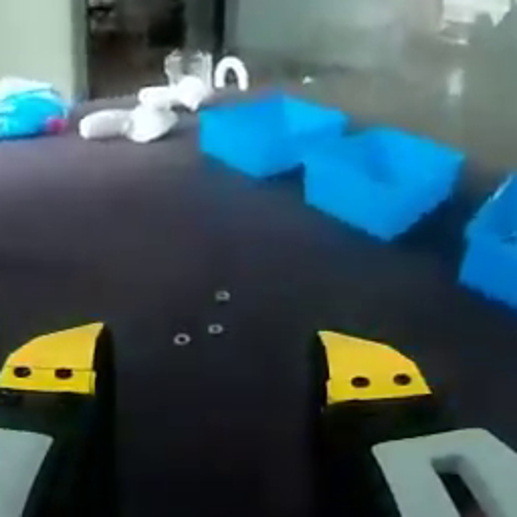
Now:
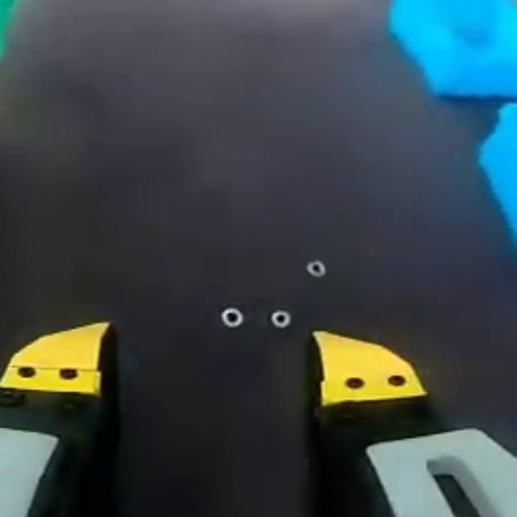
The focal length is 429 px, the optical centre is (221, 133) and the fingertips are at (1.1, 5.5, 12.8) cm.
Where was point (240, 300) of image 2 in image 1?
[186, 324]
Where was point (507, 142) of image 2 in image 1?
[325, 173]
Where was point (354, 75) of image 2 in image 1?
[193, 189]
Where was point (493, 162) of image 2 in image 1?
[318, 196]
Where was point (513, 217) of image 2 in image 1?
[350, 219]
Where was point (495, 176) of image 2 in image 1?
[323, 204]
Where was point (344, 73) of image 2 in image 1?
[185, 191]
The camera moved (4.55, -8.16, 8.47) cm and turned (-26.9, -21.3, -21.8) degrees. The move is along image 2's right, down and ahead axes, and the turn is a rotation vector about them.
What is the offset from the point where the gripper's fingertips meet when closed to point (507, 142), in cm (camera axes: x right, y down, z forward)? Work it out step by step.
In image 1: (325, 173)
Lens distortion: noticeable, but triangulation still works here
Without the rotation = (325, 173) rotated by (26.9, 21.3, 21.8) degrees = (544, 37)
Parallax in y = 37 - 142 = -105 px
Pixels from centre = 37 - 133 = -96 px
Depth = (focal length * move down - pixels from centre * move ahead) / parallax = (429 * (-8.16) - (-96) * 8.47) / (-105) = (-3500.64 - (-813.12)) / (-105) = -2687.52 / (-105) = 25.6 cm
Right of the camera: about 20.3 cm
Down from the camera: about 0.6 cm
Offset = (right, down, depth) - fingertips = (20.3, 0.6, 25.6) - (1.1, 5.5, 12.8) = (19.2, -4.9, 12.8) cm
Between the fingers? no
